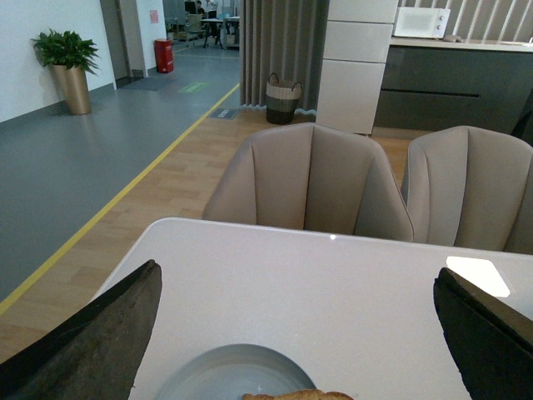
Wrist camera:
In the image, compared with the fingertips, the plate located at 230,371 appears lower.
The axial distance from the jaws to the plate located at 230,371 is 7 in.
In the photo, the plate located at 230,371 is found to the left of the gripper.
